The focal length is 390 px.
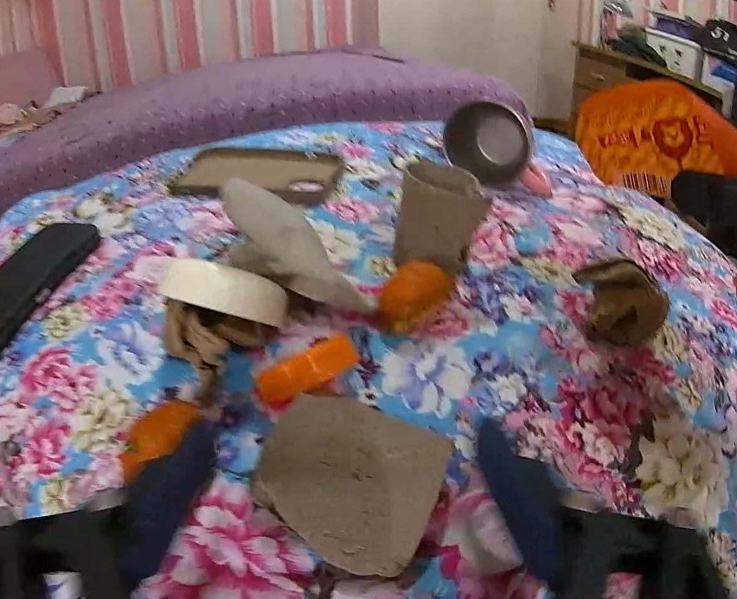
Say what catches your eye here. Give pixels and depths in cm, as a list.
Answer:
- cardboard [351,491]: 10.3 cm
- floral worktop [626,425]: 13.9 cm

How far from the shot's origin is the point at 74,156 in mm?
711

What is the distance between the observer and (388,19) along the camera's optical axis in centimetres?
184.3

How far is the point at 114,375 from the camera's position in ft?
0.508

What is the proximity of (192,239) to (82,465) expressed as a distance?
0.167 meters

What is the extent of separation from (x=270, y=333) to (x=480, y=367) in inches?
3.86

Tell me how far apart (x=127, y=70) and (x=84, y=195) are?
2.643 meters

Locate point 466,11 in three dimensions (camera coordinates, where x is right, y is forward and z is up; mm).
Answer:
(637, 1889, 1789)

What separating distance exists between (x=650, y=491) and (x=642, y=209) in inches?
11.11

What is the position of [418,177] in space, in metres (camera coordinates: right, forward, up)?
(0.027, 0.205, 0.066)

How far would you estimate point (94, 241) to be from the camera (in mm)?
236

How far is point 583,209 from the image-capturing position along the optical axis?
29.2 cm

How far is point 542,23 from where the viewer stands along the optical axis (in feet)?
6.567

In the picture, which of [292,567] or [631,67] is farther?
[631,67]

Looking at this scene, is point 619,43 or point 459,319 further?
point 619,43

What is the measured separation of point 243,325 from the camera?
155 millimetres

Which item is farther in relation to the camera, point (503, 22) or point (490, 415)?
point (503, 22)

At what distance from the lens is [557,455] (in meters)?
0.130
